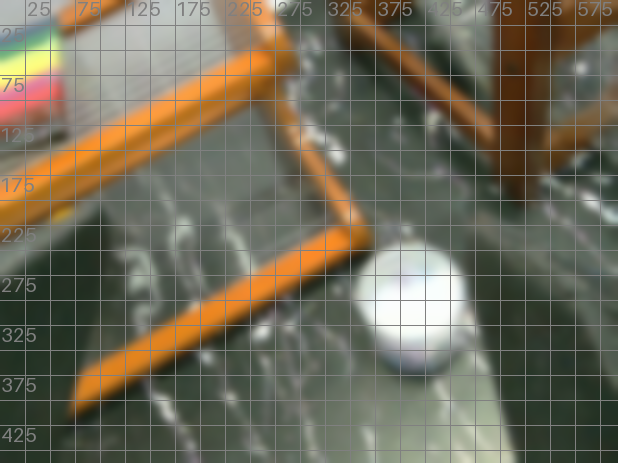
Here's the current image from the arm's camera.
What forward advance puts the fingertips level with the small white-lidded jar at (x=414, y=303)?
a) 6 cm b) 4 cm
a) 6 cm
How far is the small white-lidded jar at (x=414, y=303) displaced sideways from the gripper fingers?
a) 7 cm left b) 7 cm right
b) 7 cm right
